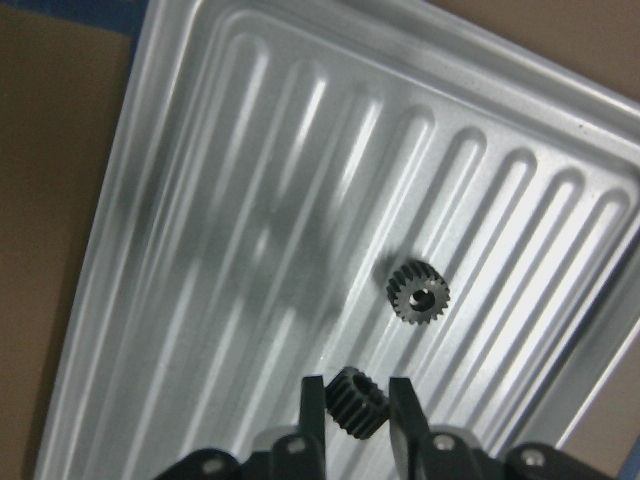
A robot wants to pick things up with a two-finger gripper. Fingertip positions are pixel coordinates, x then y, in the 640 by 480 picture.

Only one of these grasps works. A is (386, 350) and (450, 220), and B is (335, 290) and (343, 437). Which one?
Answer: A

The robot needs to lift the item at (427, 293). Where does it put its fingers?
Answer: [[364, 314], [466, 260]]

